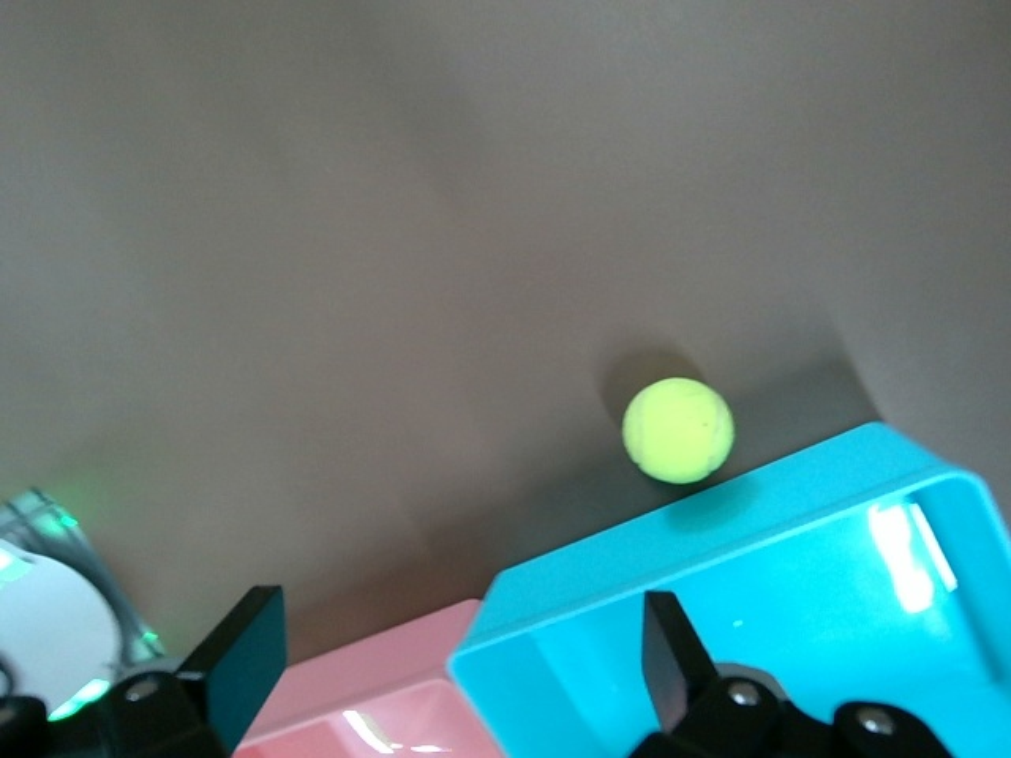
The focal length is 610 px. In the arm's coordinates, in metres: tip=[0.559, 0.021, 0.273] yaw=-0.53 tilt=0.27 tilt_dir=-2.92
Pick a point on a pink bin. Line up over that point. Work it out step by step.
Pink bin: pixel (376, 695)
Spot straight below the gripper: (567, 352)
Gap right in the picture ~ -0.122 m
Gap up in the picture ~ -0.230 m
Picture right, in the arm's axes = (cos(yaw), sin(yaw)) = (cos(-0.53), sin(-0.53)) = (0.863, -0.506)
Picture up, in the arm's axes = (-sin(yaw), cos(yaw)) = (0.506, 0.863)
Move = gap right * picture right + gap up * picture up = -0.122 * (0.863, -0.506) + (-0.230) * (0.506, 0.863) = (-0.222, -0.137) m
Goal = tip + move = (0.559, 0.021) + (-0.222, -0.137) = (0.337, -0.116) m
Distance to move = sqrt((-0.222)**2 + (-0.137)**2) = 0.261 m
Lined up before moving (within 0.02 m)? 0.261 >= 0.02, so no
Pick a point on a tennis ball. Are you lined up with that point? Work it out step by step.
Tennis ball: pixel (675, 425)
Spot straight below the gripper: (567, 352)
Gap right in the picture ~ 0.071 m
Gap up in the picture ~ -0.034 m
Picture right, in the arm's axes = (cos(yaw), sin(yaw)) = (cos(-0.53), sin(-0.53)) = (0.863, -0.506)
Picture up, in the arm's axes = (-sin(yaw), cos(yaw)) = (0.506, 0.863)
Move = gap right * picture right + gap up * picture up = 0.071 * (0.863, -0.506) + (-0.034) * (0.506, 0.863) = (0.044, -0.065) m
Goal = tip + move = (0.559, 0.021) + (0.044, -0.065) = (0.603, -0.044) m
Distance to move = sqrt(0.044**2 + (-0.065)**2) = 0.078 m
Lined up (within 0.02 m)? 0.078 >= 0.02, so no
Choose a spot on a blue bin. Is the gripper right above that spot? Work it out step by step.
Blue bin: pixel (844, 569)
Spot straight below the gripper: (567, 352)
Gap right in the picture ~ 0.199 m
Gap up in the picture ~ -0.152 m
Picture right, in the arm's axes = (cos(yaw), sin(yaw)) = (cos(-0.53), sin(-0.53)) = (0.863, -0.506)
Picture up, in the arm's axes = (-sin(yaw), cos(yaw)) = (0.506, 0.863)
Move = gap right * picture right + gap up * picture up = 0.199 * (0.863, -0.506) + (-0.152) * (0.506, 0.863) = (0.095, -0.232) m
Goal = tip + move = (0.559, 0.021) + (0.095, -0.232) = (0.654, -0.211) m
Distance to move = sqrt(0.095**2 + (-0.232)**2) = 0.251 m
Lined up (within 0.02 m)? 0.251 >= 0.02, so no
